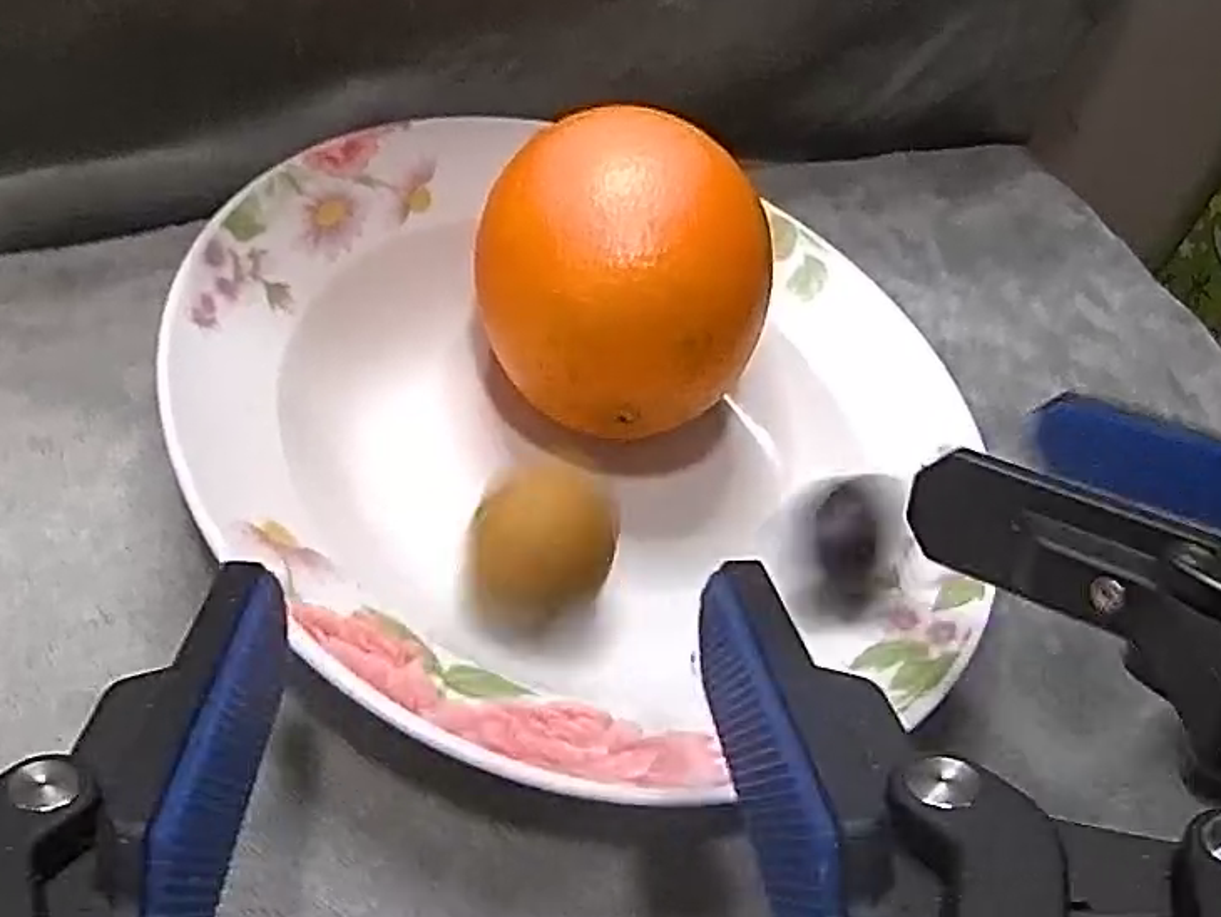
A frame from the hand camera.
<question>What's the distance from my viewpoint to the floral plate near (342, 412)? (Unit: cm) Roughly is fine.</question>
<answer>21 centimeters</answer>
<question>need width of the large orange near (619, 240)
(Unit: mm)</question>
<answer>60 millimeters</answer>
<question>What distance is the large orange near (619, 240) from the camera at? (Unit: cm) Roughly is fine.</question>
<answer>19 centimeters</answer>
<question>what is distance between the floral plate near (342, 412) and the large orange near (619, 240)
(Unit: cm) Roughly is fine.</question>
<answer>7 centimeters</answer>
